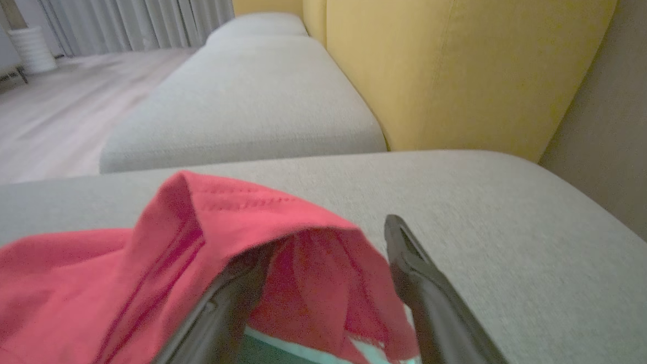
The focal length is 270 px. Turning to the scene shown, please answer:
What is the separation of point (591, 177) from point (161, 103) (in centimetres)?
85.4

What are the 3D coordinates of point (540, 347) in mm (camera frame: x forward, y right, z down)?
(159, 139, 105)

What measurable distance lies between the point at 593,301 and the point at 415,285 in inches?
8.43

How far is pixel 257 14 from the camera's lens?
238.5 centimetres

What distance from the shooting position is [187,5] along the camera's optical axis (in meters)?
3.097

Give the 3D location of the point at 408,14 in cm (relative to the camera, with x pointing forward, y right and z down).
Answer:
(48.5, 14.6, -28.7)

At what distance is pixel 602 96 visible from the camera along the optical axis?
0.451 metres

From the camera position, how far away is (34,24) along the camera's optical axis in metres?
2.663

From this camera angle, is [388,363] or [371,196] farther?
[371,196]

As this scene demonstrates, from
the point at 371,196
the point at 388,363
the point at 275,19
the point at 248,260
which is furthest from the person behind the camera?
the point at 275,19

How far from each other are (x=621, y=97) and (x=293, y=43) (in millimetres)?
1041

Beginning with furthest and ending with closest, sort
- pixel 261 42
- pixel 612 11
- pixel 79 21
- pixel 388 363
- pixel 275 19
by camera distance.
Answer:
pixel 79 21 → pixel 275 19 → pixel 261 42 → pixel 612 11 → pixel 388 363

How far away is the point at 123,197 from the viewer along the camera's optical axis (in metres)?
0.296

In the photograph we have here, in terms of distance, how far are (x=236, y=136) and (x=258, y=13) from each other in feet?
7.950

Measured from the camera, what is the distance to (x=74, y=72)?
249.0 cm

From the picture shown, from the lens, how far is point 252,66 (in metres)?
0.815

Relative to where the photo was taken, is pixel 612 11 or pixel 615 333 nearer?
pixel 615 333

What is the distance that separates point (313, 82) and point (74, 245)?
61.4 cm

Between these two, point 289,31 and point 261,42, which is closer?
point 261,42

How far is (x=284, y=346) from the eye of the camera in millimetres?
158

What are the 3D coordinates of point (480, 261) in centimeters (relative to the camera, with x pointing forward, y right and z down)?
(21.4, 12.8, 6.5)

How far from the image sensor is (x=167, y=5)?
3057 mm

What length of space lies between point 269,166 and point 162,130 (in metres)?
0.295
